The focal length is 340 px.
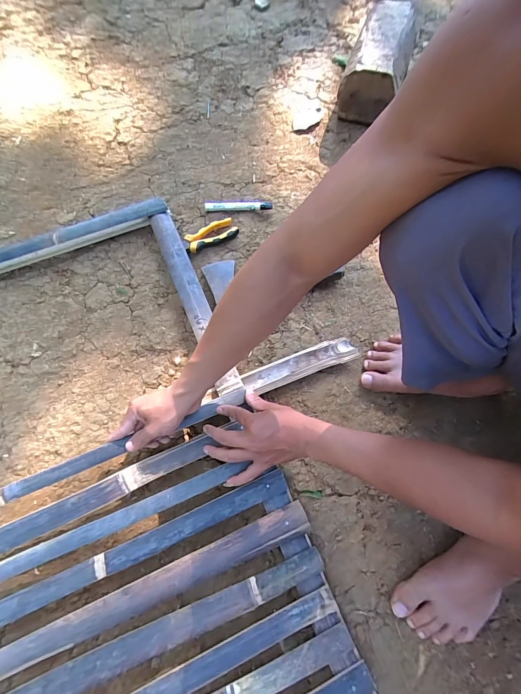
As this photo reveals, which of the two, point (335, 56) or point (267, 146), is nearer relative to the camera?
point (267, 146)

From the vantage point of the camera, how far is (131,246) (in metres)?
0.69

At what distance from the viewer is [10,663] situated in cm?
43.8

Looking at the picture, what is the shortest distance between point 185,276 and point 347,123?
0.58 metres

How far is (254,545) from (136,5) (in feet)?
4.64

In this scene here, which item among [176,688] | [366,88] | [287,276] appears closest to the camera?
[287,276]

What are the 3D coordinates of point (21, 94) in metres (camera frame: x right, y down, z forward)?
(-0.595, -0.627, 0.826)

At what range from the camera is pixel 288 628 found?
0.46 meters

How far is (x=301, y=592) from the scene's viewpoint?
48.2cm

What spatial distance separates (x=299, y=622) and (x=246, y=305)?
43.7 centimetres

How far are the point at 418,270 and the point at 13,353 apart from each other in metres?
0.68

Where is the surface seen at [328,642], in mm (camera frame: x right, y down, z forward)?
(92, 403, 459)

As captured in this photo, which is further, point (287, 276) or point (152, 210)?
point (152, 210)

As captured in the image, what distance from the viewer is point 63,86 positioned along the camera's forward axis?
859 millimetres

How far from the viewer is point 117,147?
0.78 m

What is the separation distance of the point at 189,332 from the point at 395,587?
0.53 metres

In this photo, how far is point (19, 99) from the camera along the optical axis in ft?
2.70

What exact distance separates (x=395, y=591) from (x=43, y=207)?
0.97 metres

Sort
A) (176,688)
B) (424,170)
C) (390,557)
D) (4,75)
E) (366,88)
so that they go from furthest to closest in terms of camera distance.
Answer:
(4,75), (366,88), (390,557), (176,688), (424,170)

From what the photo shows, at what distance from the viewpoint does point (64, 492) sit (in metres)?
0.54

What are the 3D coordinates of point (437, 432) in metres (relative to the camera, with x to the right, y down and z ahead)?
(0.297, 0.144, 0.570)

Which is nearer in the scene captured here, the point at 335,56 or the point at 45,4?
the point at 335,56

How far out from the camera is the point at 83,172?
29.87 inches
